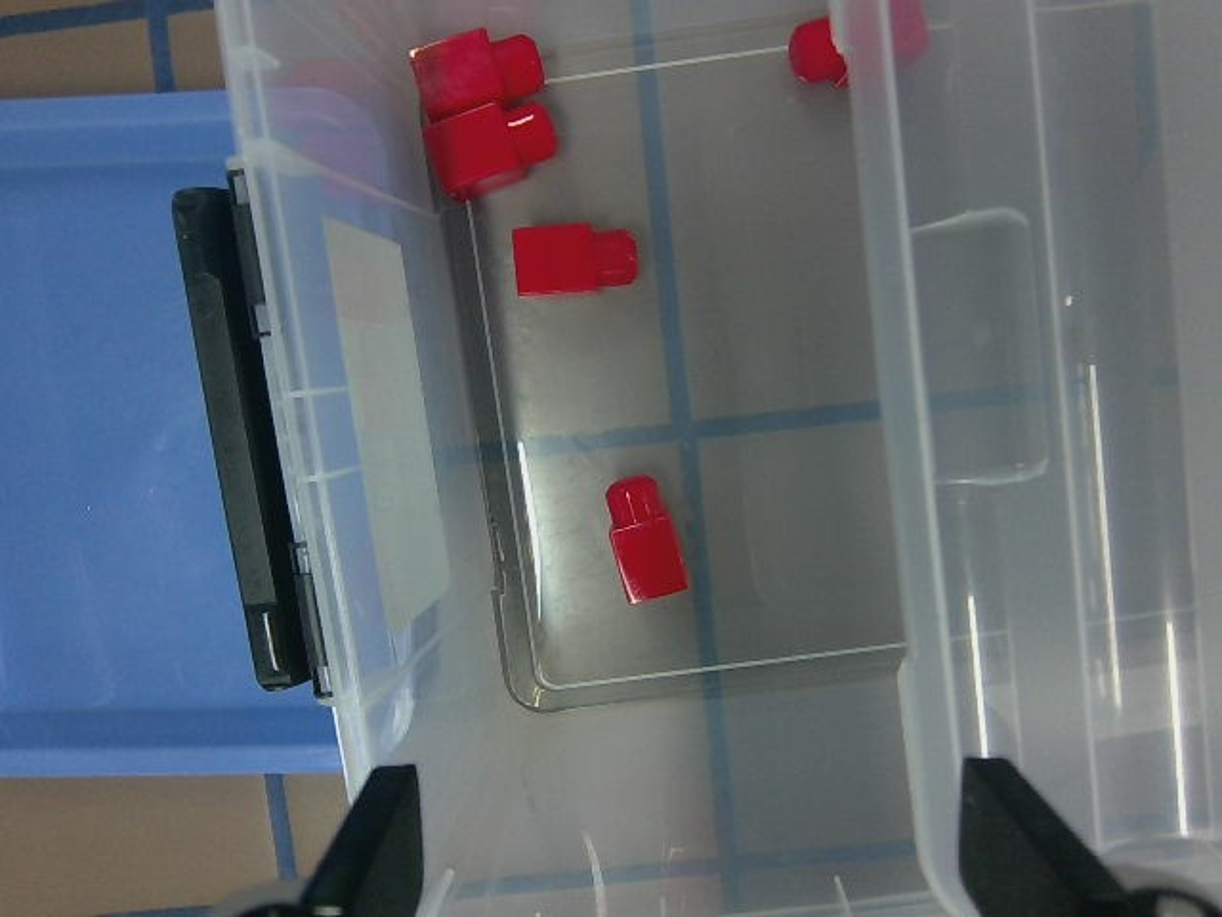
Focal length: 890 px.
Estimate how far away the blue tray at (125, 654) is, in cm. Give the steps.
Actual size: about 33.7 cm
Edges: (161, 96), (170, 772)
Size in the image = sqrt((170 - 161)^2 + (772 - 96)^2) = 676 px
Distance from the camera = focal length * actual size / size in the image = 890 * 33.7 / 676 = 44.4 cm
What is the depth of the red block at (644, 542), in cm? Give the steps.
Actual size: about 5.9 cm
Edges: (626, 478), (660, 597)
Size in the image = sqrt((660 - 626)^2 + (597 - 478)^2) = 124 px
Distance from the camera = focal length * actual size / size in the image = 890 * 5.9 / 124 = 42.3 cm
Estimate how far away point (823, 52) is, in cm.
40.7
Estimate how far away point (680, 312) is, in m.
0.443
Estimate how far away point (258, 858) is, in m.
0.479
